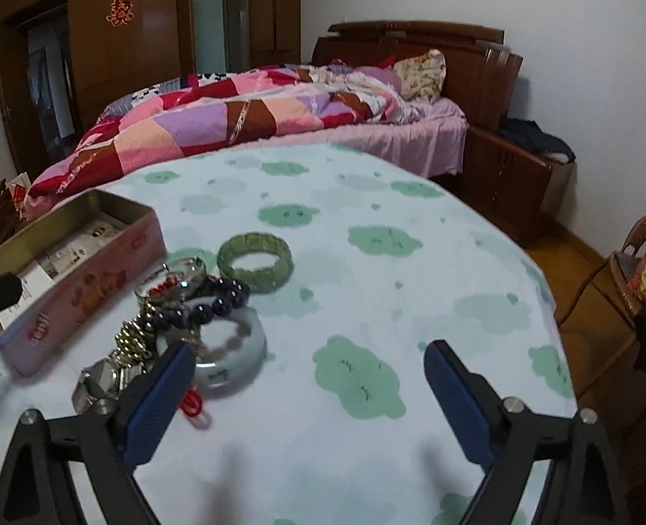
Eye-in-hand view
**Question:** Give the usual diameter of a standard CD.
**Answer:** 12 centimetres

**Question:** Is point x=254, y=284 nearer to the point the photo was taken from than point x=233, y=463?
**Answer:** No

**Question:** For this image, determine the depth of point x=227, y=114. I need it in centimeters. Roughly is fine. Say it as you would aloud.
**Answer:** Ninety-one centimetres

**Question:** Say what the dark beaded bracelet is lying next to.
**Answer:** The dark beaded bracelet is in a pile with other bracelets, next to the open pink box.

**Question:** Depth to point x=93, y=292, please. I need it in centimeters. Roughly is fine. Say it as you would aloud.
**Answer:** Twenty centimetres

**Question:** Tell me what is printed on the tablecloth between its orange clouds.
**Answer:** The clouds are green, not orange.

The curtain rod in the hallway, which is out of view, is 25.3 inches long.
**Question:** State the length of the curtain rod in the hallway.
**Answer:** The curtain rod in the hallway is 25.3 inches long.

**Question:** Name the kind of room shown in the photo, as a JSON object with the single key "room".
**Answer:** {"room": "bedroom"}

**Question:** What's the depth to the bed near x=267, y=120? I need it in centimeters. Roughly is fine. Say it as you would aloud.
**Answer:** Ninety-seven centimetres

